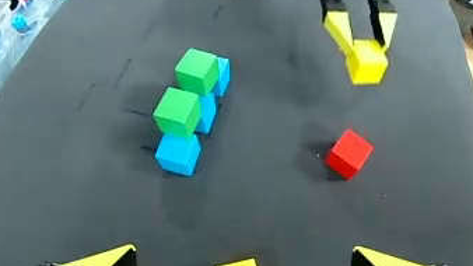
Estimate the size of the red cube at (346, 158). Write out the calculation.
True size ~ 3.9 cm
Edges: (337, 171), (362, 137)
Size in the image = sqrt((362 - 337)**2 + (171 - 137)**2) = 42 px
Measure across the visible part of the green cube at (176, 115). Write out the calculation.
True size ~ 3.8 cm
Edges: (172, 133), (182, 90)
Size in the image = sqrt((182 - 172)**2 + (133 - 90)**2) = 44 px
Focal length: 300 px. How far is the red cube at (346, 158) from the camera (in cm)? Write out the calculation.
Depth = focal length * true size / size in the image = 300 * 3.9 / 42 = 27.9 cm
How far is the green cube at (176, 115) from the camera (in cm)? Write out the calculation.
Depth = focal length * true size / size in the image = 300 * 3.8 / 44 = 25.9 cm
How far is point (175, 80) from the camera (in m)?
0.327
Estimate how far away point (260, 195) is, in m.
0.269
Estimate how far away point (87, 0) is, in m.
0.413
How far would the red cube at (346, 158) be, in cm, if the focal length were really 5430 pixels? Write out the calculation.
Depth = focal length * true size / size in the image = 5430 * 3.9 / 42 = 504.2 cm
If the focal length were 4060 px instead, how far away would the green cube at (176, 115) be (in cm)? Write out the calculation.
Depth = focal length * true size / size in the image = 4060 * 3.8 / 44 = 350.6 cm
